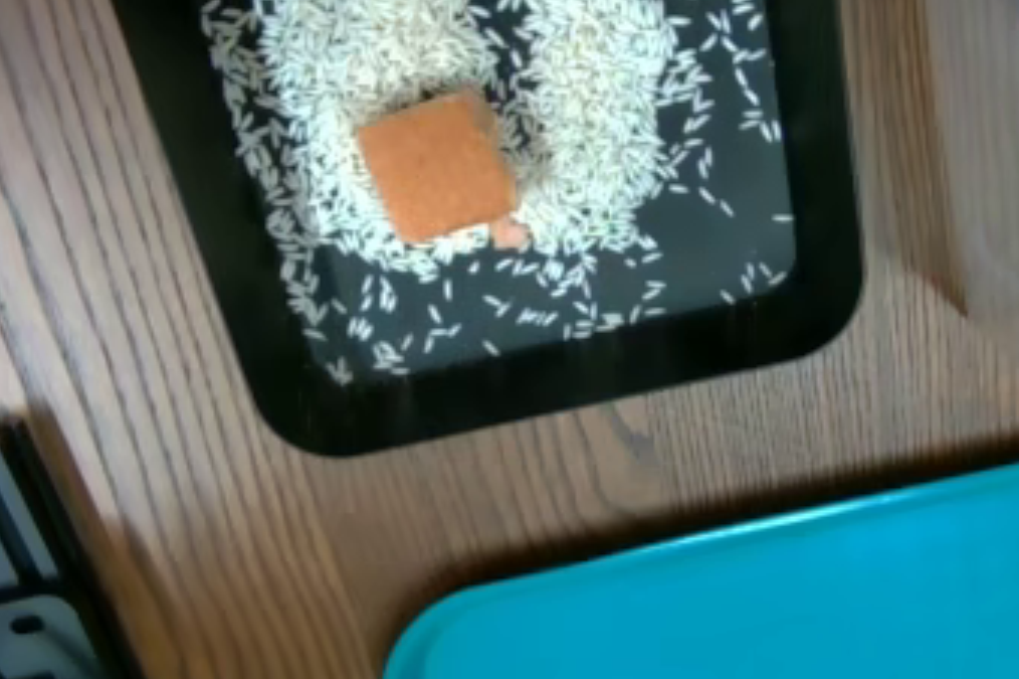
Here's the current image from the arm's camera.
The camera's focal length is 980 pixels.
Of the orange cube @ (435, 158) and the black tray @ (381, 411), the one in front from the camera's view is the orange cube.
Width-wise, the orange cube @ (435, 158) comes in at 4 centimeters.
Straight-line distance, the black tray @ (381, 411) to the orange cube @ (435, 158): 9 centimeters.
